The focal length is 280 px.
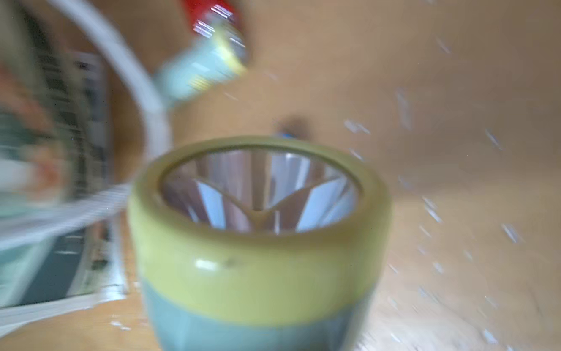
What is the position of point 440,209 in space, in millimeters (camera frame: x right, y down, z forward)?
(120, 26, 237)

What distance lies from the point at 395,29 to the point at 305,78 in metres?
0.079

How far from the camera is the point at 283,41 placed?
286mm

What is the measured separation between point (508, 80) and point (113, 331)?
1.455ft

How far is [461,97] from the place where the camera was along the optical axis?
0.241 meters

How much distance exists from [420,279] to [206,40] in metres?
0.265

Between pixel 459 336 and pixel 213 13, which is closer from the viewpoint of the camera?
pixel 459 336

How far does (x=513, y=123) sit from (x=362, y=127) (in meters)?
0.100

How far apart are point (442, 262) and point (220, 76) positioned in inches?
9.56

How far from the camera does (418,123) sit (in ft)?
0.810

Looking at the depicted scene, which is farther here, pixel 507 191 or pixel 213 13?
pixel 213 13

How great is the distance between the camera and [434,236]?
0.774 feet

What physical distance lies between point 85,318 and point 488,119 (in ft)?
1.509

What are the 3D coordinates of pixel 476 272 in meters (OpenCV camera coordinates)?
(0.141, 0.067, 0.226)

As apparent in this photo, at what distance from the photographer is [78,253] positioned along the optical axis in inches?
10.06

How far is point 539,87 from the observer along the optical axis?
229 millimetres

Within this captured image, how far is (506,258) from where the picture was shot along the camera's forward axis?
223mm

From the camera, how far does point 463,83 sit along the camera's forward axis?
24.2 centimetres

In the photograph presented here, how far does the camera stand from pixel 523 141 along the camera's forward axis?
0.748 feet

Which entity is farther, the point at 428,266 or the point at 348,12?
the point at 348,12

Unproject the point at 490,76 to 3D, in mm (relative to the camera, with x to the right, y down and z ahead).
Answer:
(152, -67, 238)
